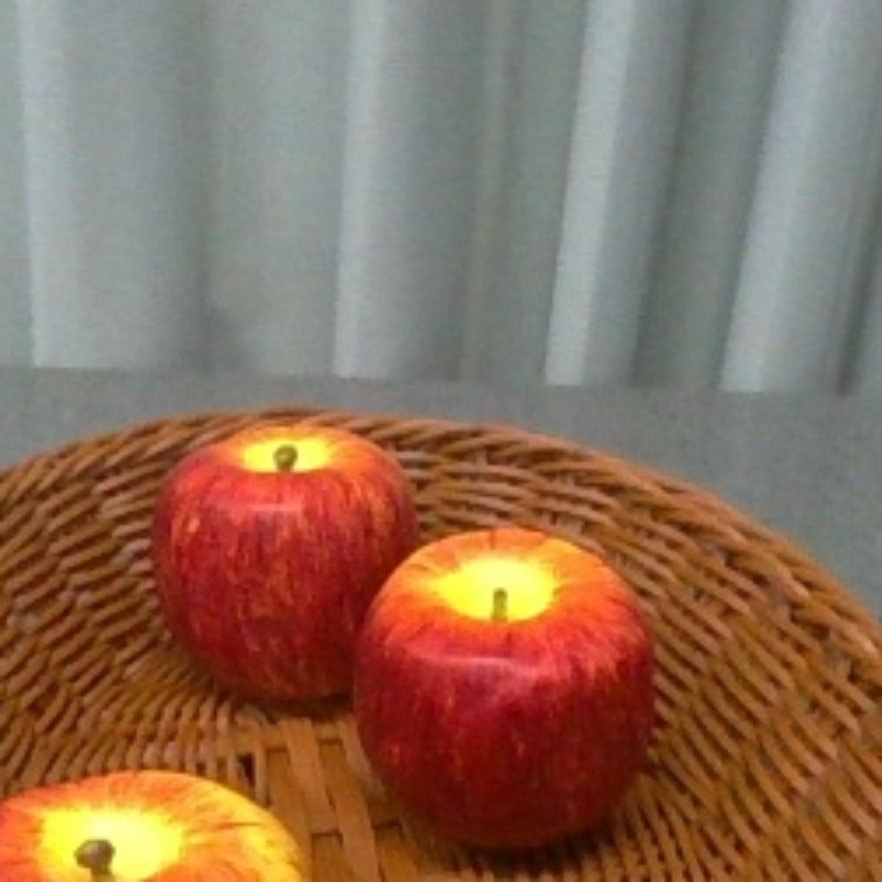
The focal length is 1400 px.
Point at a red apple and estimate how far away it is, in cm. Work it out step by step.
Pixel: (281, 523)
Opposite edges: (213, 678), (329, 427)
Apparent size = sqrt((329 - 213)^2 + (678 - 427)^2) = 277 px
Physical size: about 7.4 cm
Distance = focal length * physical size / apparent size = 1400 * 7.4 / 277 = 37.4 cm
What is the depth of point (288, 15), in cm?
61.0
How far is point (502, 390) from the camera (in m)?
0.666
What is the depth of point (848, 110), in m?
0.600
